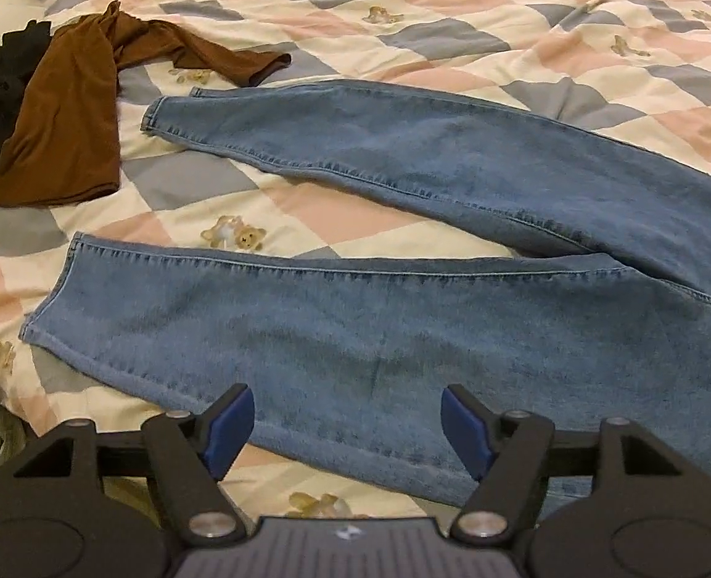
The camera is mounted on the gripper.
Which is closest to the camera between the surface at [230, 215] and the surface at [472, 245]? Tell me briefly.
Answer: That's the surface at [472, 245].
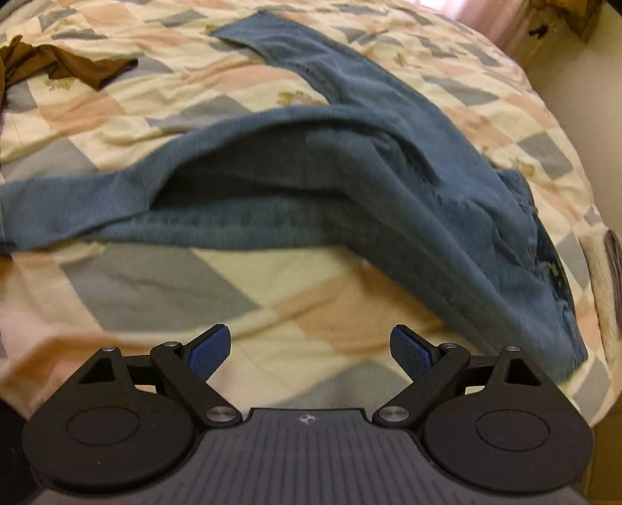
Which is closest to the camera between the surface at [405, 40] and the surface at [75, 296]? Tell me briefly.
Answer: That's the surface at [75, 296].
